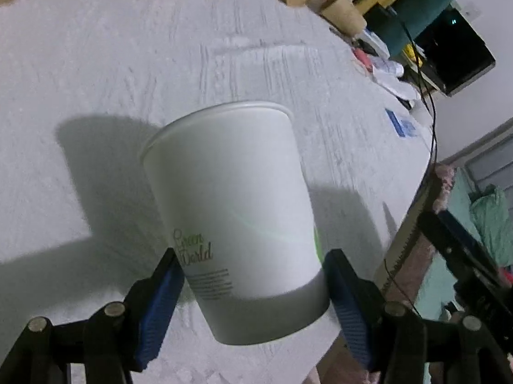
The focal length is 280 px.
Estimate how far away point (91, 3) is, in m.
0.189
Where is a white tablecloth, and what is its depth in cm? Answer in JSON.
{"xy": [28, 90], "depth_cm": 13.1}
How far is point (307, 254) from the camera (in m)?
0.099
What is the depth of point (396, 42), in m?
0.904
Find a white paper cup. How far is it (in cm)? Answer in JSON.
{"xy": [234, 217], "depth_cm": 8.9}
